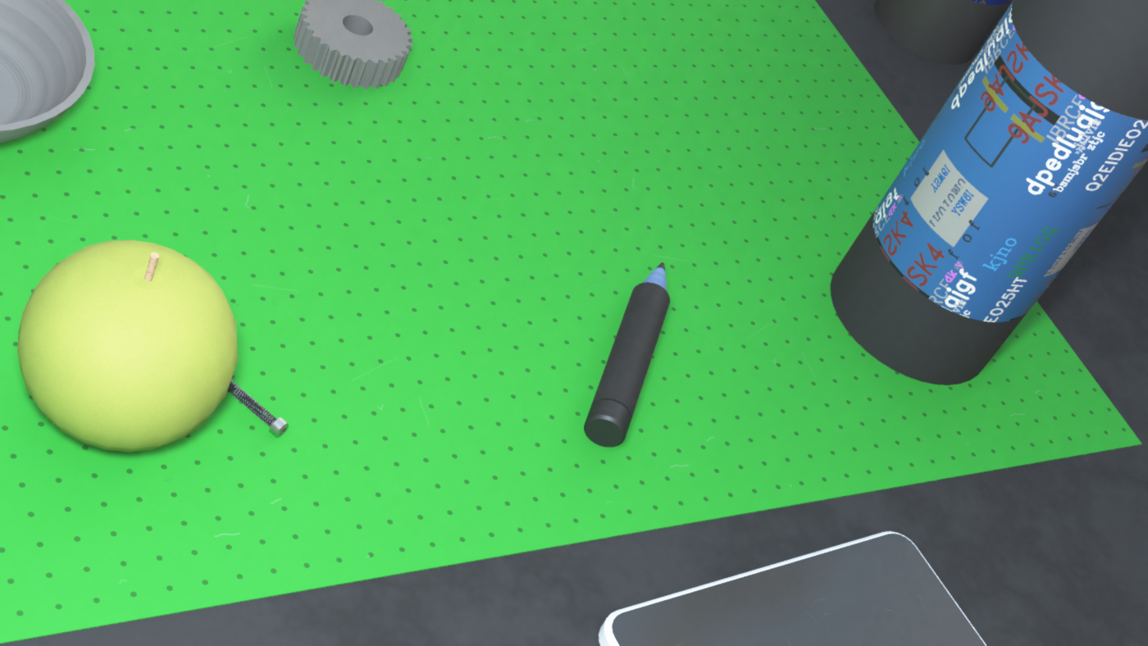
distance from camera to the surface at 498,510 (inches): 24
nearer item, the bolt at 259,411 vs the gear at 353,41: bolt
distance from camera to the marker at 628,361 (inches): 26
